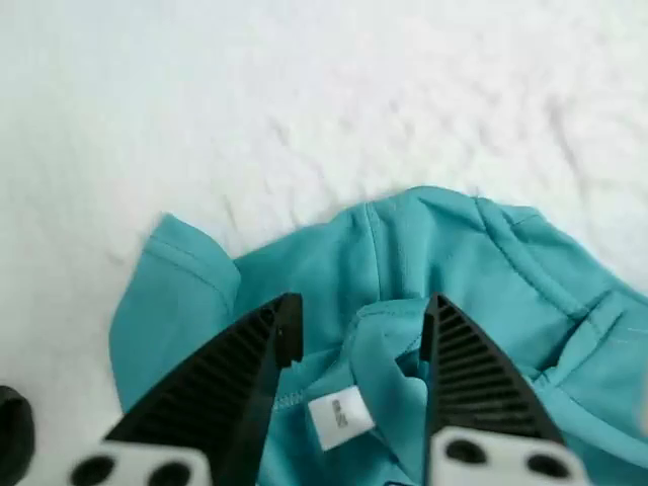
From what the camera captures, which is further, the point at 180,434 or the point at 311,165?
the point at 311,165

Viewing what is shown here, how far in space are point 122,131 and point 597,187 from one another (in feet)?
0.674

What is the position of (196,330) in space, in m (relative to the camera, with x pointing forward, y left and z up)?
(0.202, 0.051, -0.041)

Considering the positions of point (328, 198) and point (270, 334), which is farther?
point (328, 198)

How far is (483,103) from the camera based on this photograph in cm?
19.2

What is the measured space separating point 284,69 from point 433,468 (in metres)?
0.172

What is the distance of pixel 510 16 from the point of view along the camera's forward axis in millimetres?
190

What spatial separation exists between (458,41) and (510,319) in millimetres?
118

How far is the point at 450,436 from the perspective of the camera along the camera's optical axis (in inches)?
3.07

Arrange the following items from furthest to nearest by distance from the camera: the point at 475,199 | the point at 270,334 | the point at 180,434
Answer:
the point at 475,199
the point at 270,334
the point at 180,434

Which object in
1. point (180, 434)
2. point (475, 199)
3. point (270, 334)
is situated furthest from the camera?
point (475, 199)

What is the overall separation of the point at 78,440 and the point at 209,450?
166mm

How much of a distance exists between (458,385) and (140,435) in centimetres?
6.1

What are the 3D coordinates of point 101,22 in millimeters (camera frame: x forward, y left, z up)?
(213, 98, 99)

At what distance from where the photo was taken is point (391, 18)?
19.5 centimetres

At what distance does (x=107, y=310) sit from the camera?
8.29 inches

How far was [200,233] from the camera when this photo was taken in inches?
8.14

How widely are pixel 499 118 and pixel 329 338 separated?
0.118m

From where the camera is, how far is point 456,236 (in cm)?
19.9

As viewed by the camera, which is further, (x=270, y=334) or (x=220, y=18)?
(x=220, y=18)

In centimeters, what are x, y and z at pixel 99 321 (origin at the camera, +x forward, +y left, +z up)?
(21.1, 9.7, -3.8)

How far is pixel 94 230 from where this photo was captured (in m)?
0.210

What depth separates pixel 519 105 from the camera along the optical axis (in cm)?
19.0
